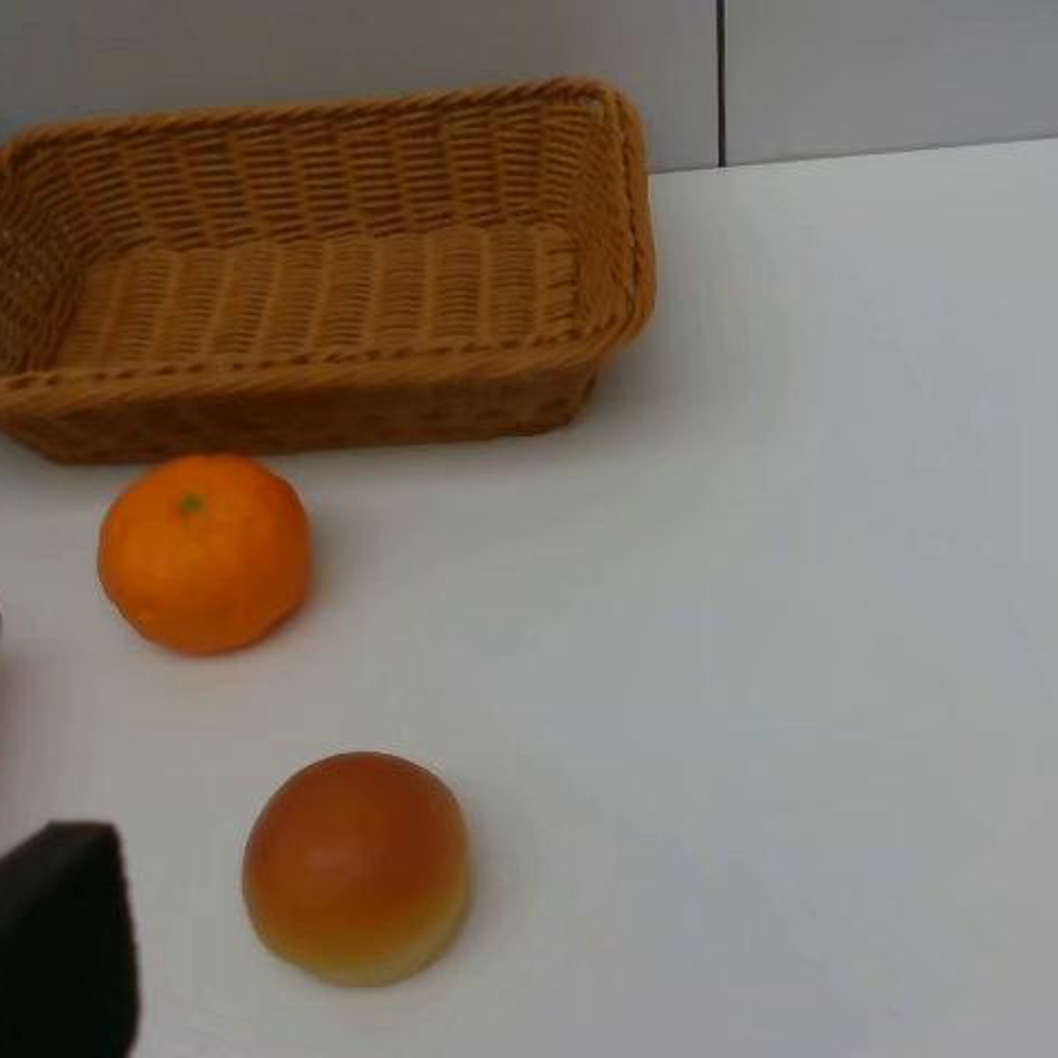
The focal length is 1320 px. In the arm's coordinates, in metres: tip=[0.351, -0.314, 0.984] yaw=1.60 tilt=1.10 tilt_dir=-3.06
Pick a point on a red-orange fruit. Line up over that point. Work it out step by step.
Red-orange fruit: at (355, 862)
Going straight down, the gripper lands: below the image
Offset right in the image ≈ -0.088 m
Offset up in the image ≈ 0.112 m
Image right, in the arm's axes = (cos(yaw), sin(yaw)) = (cos(1.60), sin(1.60)) = (-0.029, 1.000)
Image up, in the arm's axes = (-sin(yaw), cos(yaw)) = (-1.000, -0.029)
Move = offset right × image right + offset up × image up = -0.088 × (-0.029, 1.000) + 0.112 × (-1.000, -0.029) = (-0.109, -0.091) m
Target = tip + move = (0.351, -0.314) + (-0.109, -0.091) = (0.242, -0.405) m
Distance to move = √((-0.109)² + (-0.091)²) = 0.142 m
Lined up before moving (within 0.02 m)? 0.142 ≥ 0.02, so no
